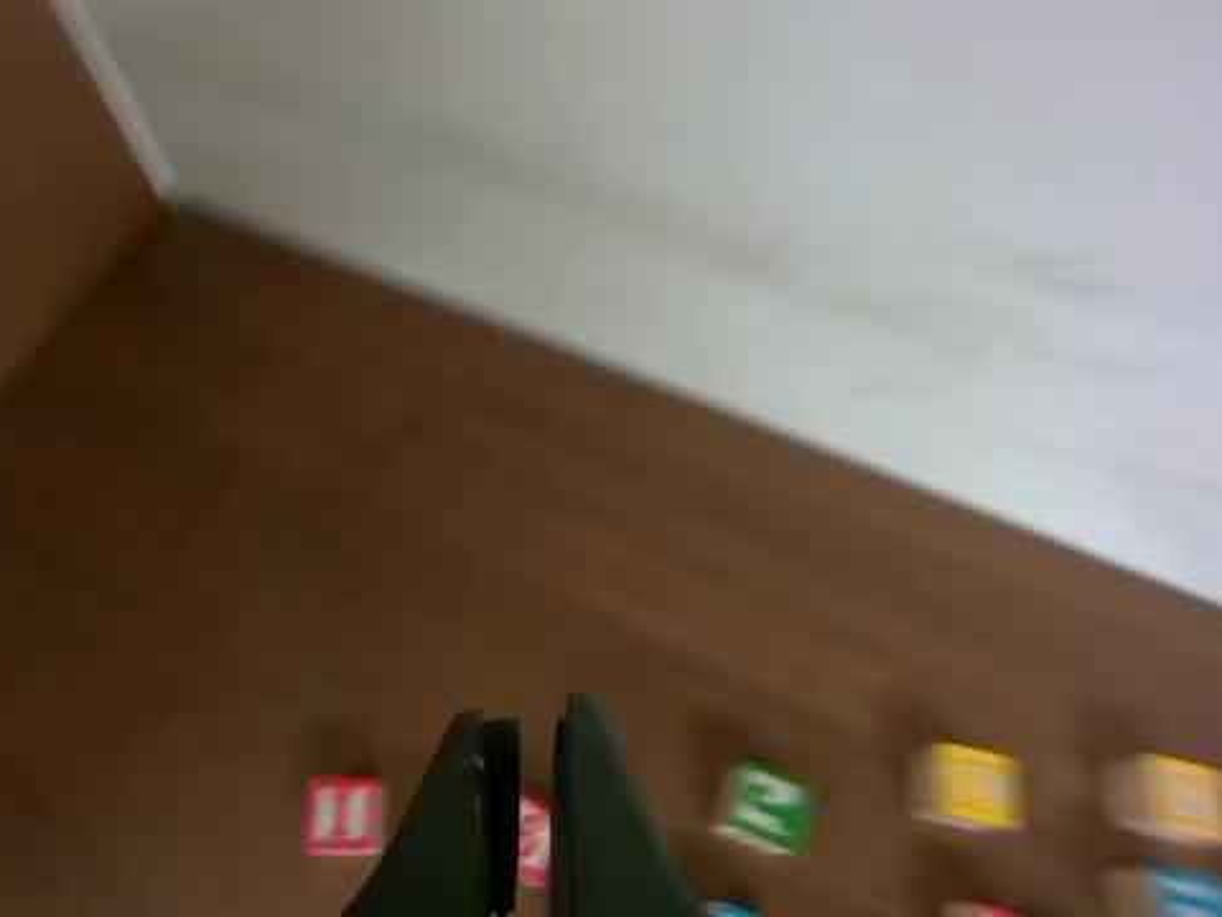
From which side of the photo should a sideways-moving cover start so that the red-faced cube near x=342, y=798 stays visible longer than the yellow-faced cube near x=1174, y=798, right or left?
=> Right.
Which would be the incorrect pick if the instruction was 'take the one on the right in this view', the yellow-faced cube near x=1174, y=798 or the red-faced cube near x=342, y=798?
=> The red-faced cube.
